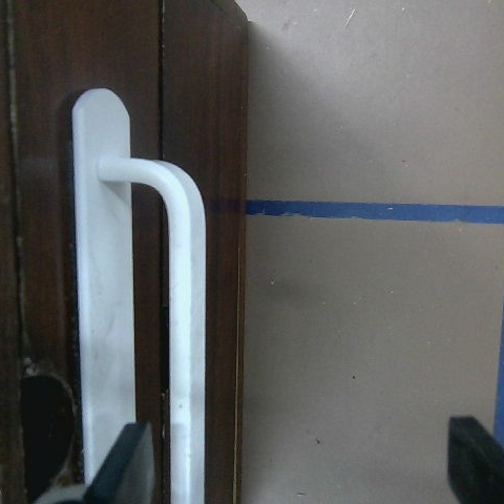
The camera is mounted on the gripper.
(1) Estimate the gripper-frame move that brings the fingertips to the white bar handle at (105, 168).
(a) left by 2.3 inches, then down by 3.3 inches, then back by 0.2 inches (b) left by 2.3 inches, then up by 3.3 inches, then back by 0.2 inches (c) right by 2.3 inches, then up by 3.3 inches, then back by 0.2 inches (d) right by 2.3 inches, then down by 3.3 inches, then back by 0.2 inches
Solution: (b)
